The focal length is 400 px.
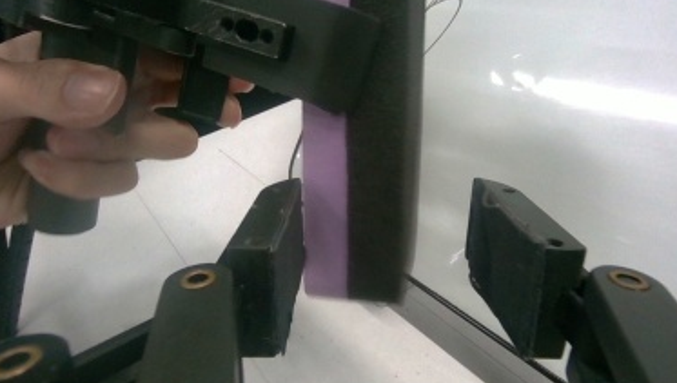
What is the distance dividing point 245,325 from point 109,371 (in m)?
0.023

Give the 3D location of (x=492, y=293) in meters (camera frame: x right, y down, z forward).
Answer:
(0.035, 0.023, 0.089)

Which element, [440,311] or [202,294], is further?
[440,311]

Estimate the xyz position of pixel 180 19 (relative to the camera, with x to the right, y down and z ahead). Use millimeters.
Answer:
(-49, -54, 124)

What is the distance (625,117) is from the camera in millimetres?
156

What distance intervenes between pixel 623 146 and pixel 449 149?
0.261 feet

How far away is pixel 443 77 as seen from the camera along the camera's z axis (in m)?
0.222

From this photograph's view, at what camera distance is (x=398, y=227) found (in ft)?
0.428

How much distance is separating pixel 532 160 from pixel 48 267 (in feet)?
1.144

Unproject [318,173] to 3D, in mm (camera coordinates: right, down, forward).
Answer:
(-6, -6, 131)

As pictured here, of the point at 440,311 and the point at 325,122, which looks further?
the point at 440,311

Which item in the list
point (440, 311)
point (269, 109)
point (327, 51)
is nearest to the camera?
point (327, 51)

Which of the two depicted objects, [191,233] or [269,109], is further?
[269,109]

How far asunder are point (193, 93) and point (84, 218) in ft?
0.232

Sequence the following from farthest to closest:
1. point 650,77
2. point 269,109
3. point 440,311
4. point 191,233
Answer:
point 269,109 > point 191,233 > point 440,311 > point 650,77

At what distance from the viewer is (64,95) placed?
0.122 meters

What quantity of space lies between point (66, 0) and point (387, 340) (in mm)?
201

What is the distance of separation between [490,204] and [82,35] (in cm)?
14.1

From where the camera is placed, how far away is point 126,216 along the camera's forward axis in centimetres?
35.6

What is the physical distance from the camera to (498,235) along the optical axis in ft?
0.280

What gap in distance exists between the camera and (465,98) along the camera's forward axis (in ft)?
0.689

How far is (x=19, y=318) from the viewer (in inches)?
10.67

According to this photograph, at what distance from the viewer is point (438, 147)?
0.713 feet
